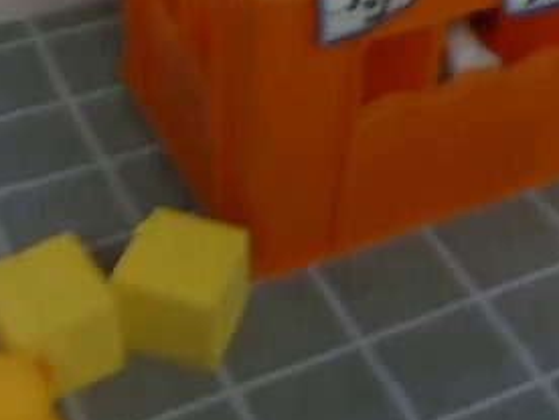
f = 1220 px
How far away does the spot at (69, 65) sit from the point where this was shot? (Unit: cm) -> Roughly 53.5 centimetres.
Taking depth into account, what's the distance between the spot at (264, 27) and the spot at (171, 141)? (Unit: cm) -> roughly 13.5 centimetres
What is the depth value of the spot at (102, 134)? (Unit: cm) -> Looks like 50.7 centimetres.
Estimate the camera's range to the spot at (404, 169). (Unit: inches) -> Roughly 17.6 inches from the viewpoint.
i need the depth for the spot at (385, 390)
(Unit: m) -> It's 0.427 metres away.
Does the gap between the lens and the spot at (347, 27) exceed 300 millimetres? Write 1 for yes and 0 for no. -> 1
